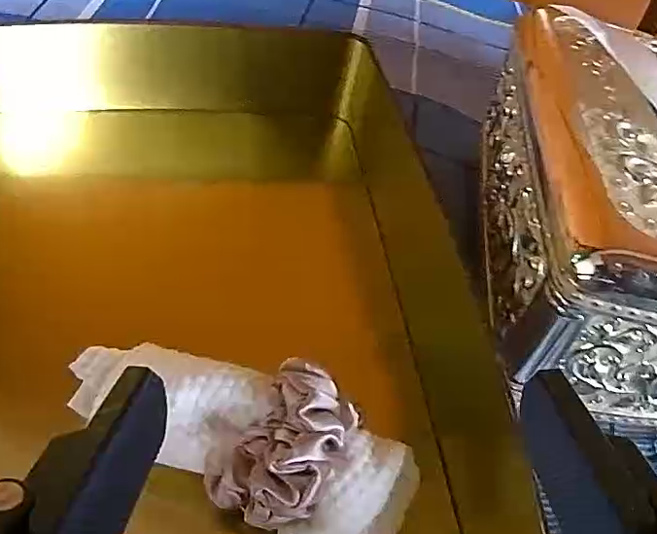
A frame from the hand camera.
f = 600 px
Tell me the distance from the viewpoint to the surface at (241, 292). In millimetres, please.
233 millimetres

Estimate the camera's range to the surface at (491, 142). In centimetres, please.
26.6 centimetres

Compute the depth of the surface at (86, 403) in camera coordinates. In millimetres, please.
172 millimetres

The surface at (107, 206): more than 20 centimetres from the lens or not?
yes

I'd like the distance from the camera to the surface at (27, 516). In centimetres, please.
7.0 centimetres

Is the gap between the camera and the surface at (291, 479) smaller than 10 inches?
yes

